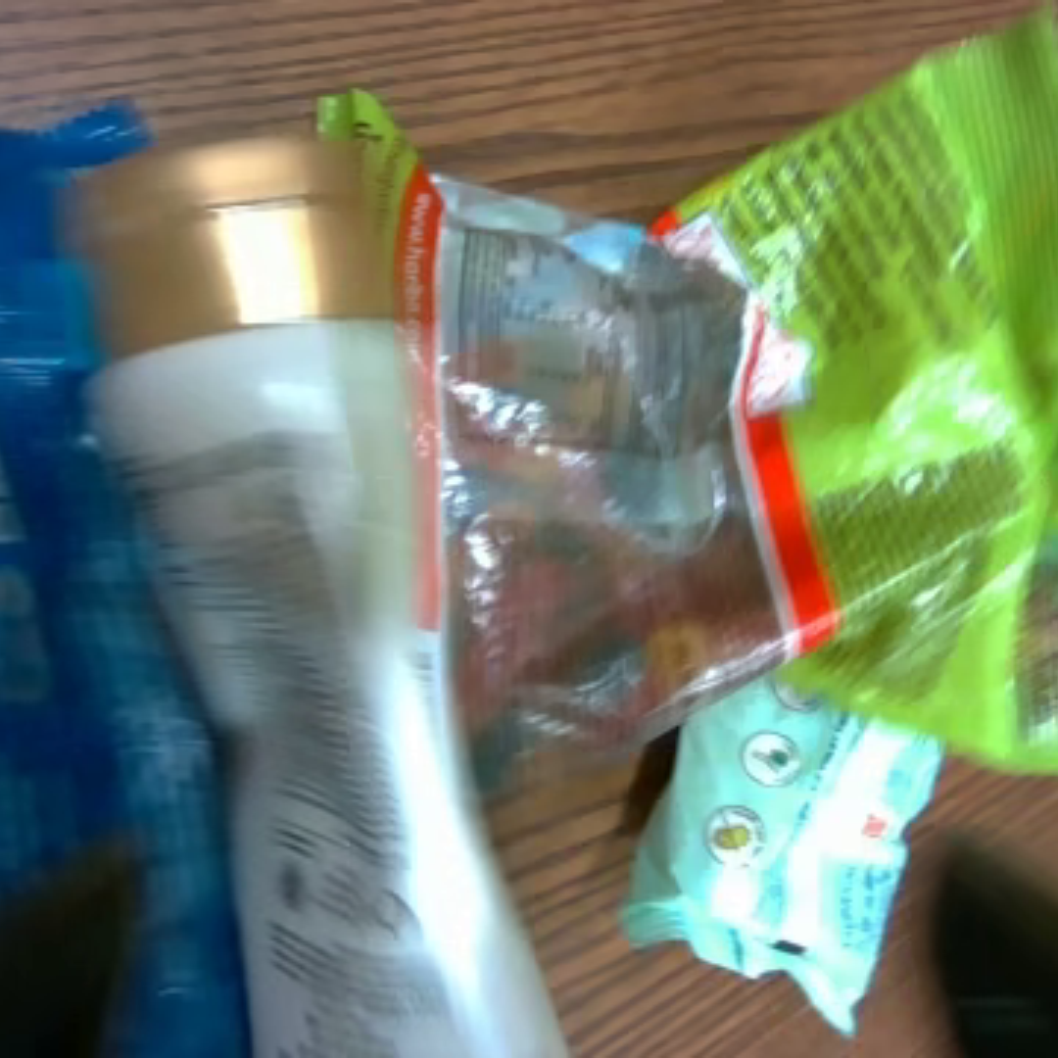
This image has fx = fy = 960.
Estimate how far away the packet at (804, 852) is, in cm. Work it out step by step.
Real size ≈ 5.5 cm
Edges: (662, 800), (894, 886)
Apparent size = √((894 - 662)² + (886 - 800)²) = 247 px
Distance = focal length · real size / apparent size = 960 · 5.5 / 247 = 21.4 cm
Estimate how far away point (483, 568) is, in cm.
16.9
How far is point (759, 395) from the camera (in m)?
0.178
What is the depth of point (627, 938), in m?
0.225
